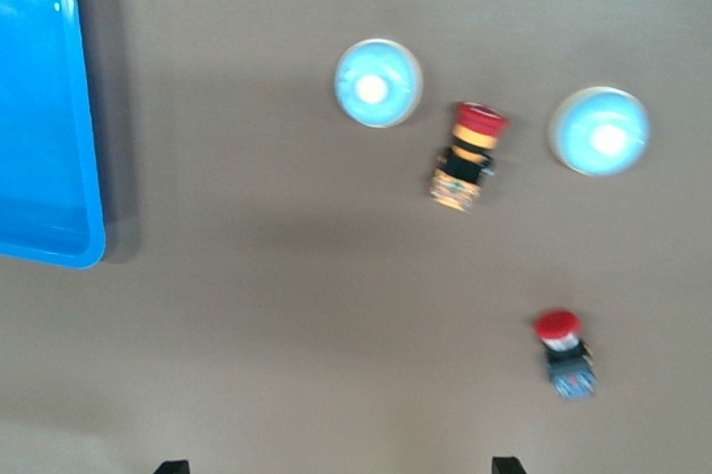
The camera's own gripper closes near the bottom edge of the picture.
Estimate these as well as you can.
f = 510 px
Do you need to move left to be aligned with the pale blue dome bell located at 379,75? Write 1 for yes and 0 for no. 0
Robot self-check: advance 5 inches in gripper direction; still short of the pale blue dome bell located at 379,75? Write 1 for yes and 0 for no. 1
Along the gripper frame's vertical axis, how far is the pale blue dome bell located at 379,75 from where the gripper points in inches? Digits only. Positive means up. 7.1
